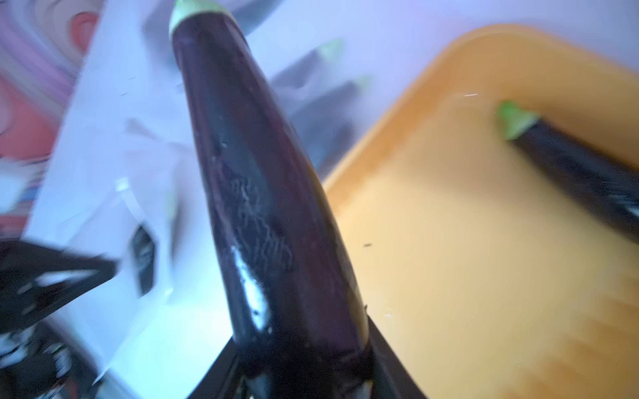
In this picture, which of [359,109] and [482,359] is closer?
[482,359]

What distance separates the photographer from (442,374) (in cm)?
22.4

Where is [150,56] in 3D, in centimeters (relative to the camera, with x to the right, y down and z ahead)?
(-26.7, -22.6, 37.9)

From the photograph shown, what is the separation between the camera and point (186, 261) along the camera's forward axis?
34.5cm

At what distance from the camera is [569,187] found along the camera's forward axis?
19.3 cm

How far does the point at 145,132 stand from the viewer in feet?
1.348

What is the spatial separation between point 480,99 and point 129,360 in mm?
592

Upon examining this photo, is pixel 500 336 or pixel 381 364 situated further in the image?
pixel 500 336

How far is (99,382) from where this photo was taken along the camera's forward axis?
0.369 m

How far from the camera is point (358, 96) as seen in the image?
0.288 m

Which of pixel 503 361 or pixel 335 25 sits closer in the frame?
pixel 503 361

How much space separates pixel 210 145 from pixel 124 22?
645mm

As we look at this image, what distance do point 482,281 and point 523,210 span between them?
0.076 meters

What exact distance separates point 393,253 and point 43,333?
24.76 inches

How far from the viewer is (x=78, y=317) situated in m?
0.406

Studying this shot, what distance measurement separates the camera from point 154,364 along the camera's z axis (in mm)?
341

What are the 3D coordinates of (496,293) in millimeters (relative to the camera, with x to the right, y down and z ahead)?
(183, 86, 218)
